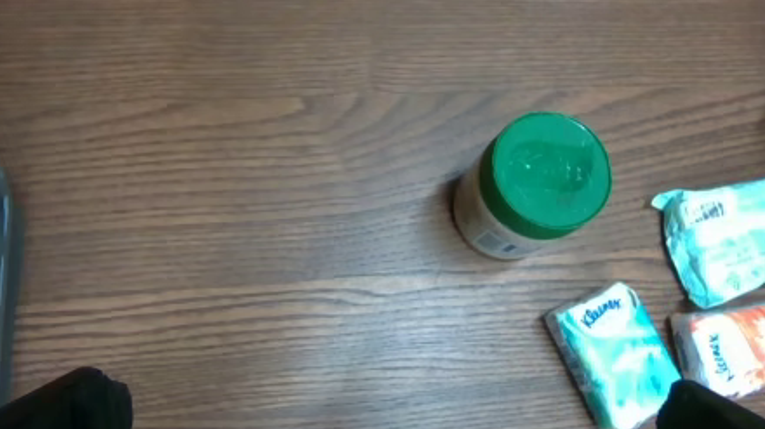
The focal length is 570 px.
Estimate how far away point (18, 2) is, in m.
0.370
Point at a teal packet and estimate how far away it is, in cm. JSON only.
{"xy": [616, 355], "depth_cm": 32.5}
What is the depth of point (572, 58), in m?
0.413
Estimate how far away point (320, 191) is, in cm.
36.0
